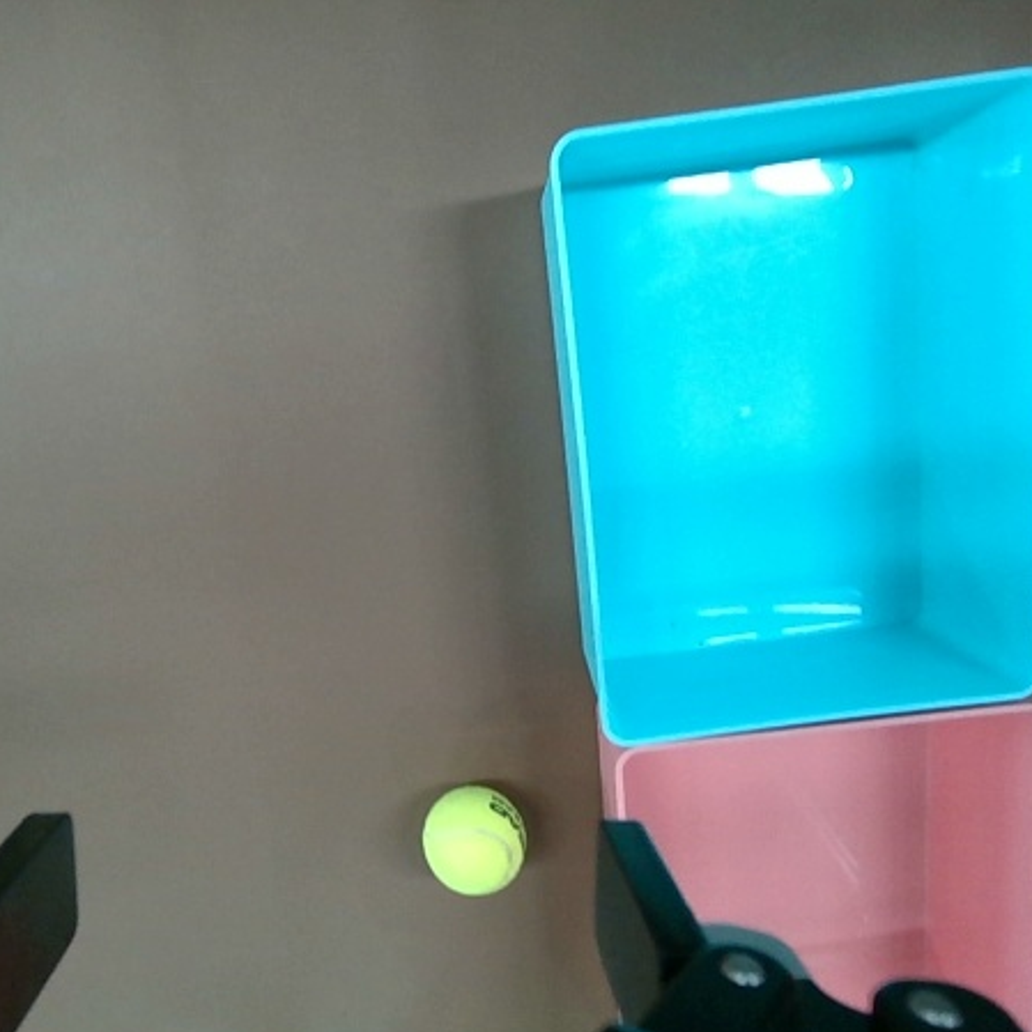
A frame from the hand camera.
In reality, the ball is 0.068 m wide.
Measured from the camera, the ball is 0.535 m away.
